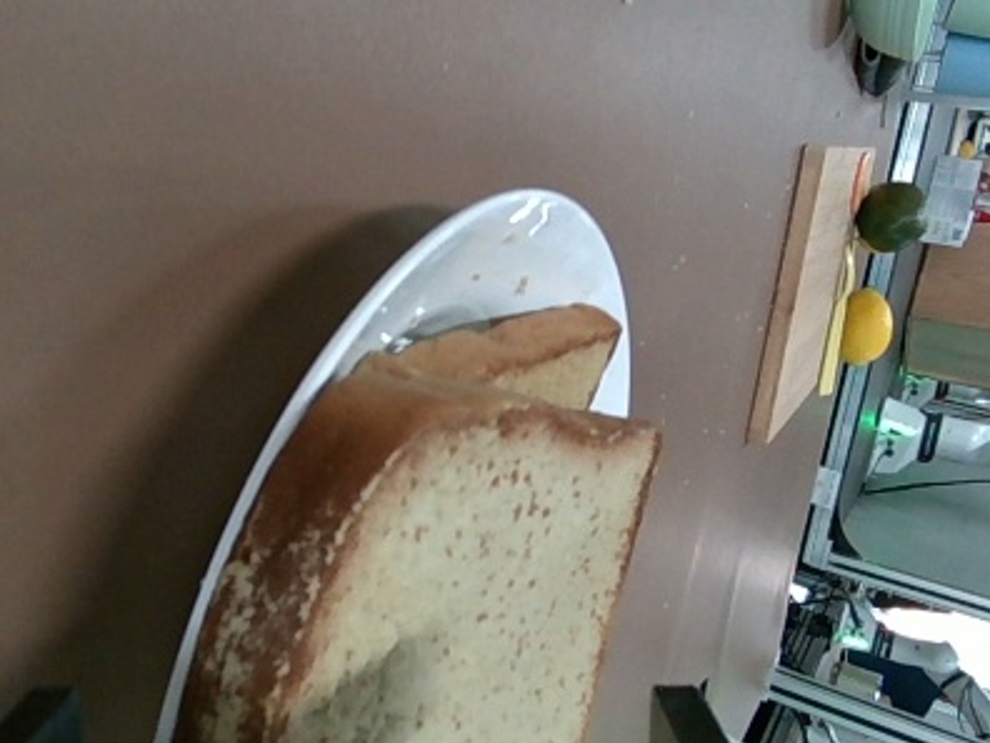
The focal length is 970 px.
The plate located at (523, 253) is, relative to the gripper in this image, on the right.
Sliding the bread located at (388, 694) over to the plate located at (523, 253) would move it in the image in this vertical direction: up.
